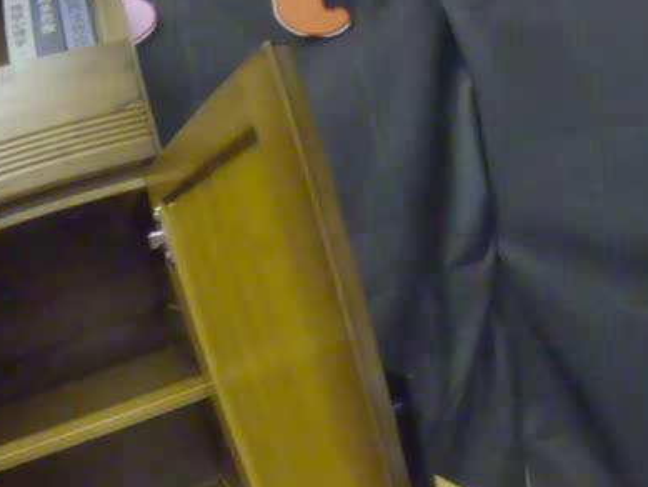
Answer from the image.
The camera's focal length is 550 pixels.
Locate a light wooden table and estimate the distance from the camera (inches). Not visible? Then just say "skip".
skip
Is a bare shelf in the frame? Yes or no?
yes
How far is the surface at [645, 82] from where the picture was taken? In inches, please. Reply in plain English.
The range from the camera to the surface at [645, 82] is 32.3 in.
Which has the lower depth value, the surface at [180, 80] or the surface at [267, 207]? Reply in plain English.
In this photo, of the surface at [180, 80] and the surface at [267, 207], the one closer to the camera is the surface at [267, 207].
